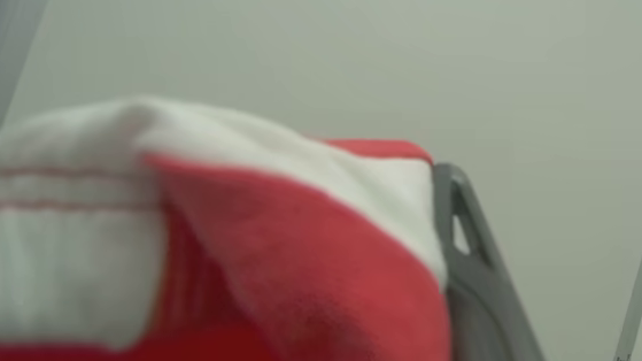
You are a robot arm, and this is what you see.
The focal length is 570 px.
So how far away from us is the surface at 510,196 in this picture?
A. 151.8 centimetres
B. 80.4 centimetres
B
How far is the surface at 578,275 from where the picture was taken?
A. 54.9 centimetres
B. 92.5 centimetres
B
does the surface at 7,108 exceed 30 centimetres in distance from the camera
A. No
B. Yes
B
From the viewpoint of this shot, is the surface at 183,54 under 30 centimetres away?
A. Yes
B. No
B
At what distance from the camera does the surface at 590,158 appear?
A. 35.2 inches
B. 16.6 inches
A
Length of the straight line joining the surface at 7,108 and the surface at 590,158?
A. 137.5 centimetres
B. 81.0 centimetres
B
